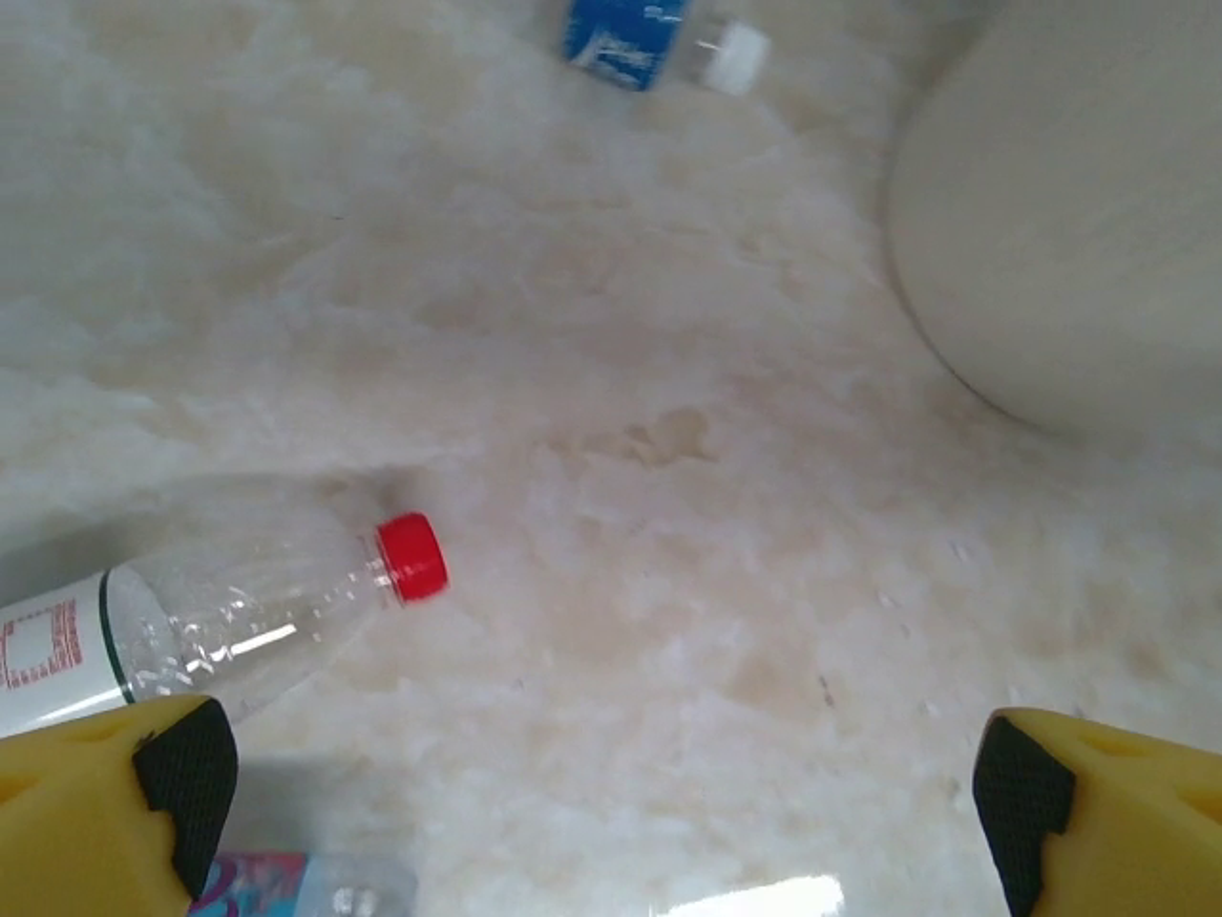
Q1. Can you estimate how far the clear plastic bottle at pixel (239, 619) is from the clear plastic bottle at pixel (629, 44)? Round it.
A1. About 29 centimetres.

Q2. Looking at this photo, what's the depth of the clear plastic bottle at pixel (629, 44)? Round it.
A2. About 33 centimetres.

